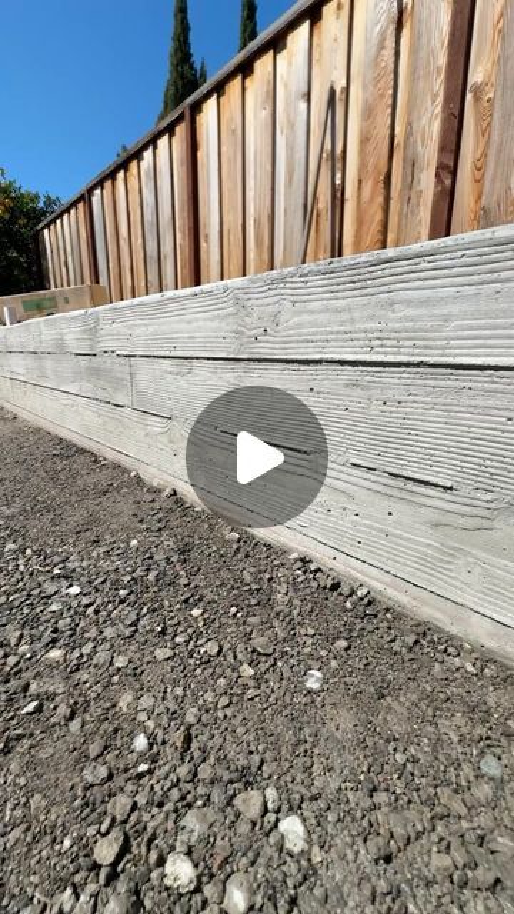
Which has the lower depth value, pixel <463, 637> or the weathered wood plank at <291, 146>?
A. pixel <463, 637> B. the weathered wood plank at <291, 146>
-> A
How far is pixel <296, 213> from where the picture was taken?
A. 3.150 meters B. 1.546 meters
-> A
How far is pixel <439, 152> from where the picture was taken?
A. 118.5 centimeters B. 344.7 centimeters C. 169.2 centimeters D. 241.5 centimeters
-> D
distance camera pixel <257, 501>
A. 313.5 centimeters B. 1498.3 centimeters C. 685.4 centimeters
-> A
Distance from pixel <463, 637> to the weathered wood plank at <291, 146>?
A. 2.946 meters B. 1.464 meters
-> A
